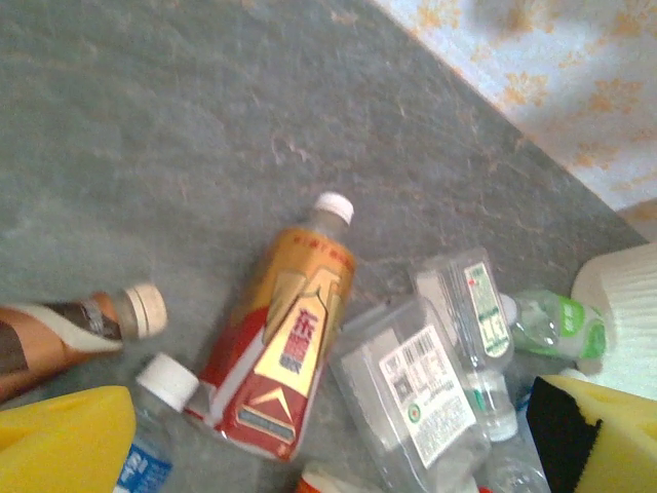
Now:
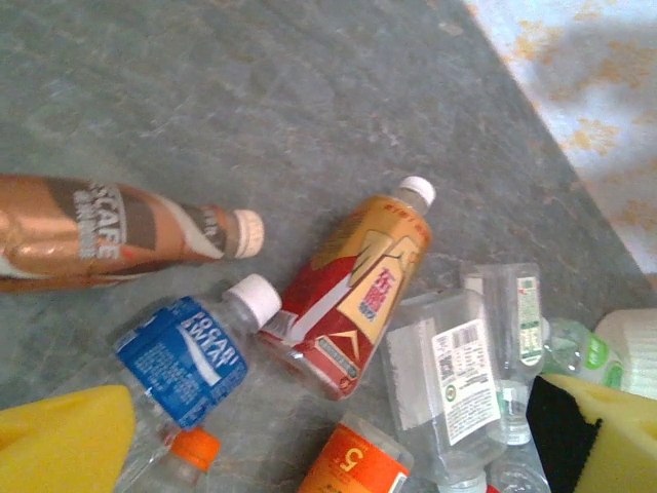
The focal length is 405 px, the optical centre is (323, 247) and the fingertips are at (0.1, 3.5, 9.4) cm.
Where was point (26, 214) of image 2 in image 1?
out of view
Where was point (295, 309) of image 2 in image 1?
[214, 380]
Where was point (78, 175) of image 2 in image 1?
out of view
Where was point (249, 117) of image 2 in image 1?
[132, 179]
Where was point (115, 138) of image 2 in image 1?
out of view
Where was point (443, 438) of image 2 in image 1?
[417, 462]
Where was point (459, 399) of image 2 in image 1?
[425, 416]
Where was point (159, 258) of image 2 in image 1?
[39, 372]
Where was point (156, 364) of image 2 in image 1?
out of view
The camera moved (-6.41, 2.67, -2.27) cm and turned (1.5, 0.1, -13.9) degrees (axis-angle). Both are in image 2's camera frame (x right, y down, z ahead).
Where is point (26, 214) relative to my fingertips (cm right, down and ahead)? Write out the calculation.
Match in image 1: out of view, so can't triangulate
Depth by eye ≈ 17.6 cm
Right of the camera ≈ -13.1 cm
Down from the camera ≈ -1.5 cm
From the fingertips = (right, down, depth) - fingertips = (-13.1, -1.5, 17.6) - (0.1, 3.5, 9.4) = (-13.2, -5.0, 8.2) cm
Is that point where the fingertips would close? no
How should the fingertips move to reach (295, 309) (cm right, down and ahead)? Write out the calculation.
Match in image 1: (214, 380)
Lens distortion: small
With the camera's turn undone = (214, 380) rotated by (-1.5, -0.1, 13.9) degrees = (182, 361)
Disparity in x = 182 - 295 = -113 px
Pixels from centre = 182 - 323 = -141 px
Depth = (focal length · move right - pixels from centre · move ahead) / disparity = (405 · (-6.41) - (-141) · (-2.27)) / (-113) = (-2596.05 - 320.07) / (-113) = -2916.12 / (-113) = 25.8 cm
Right of the camera = (x - centre x) · depth / focal length = (295 - 323) · 25.8 / 405 = -1.8 cm
Down from the camera = (y - centre y) · depth / focal length = (309 - 247) · 25.8 / 405 = 3.9 cm
From the fingertips = (right, down, depth) - fingertips = (-1.8, 3.9, 25.8) - (0.1, 3.5, 9.4) = (-1.9, 0.4, 16.4) cm
Is that point where the fingertips would close? no
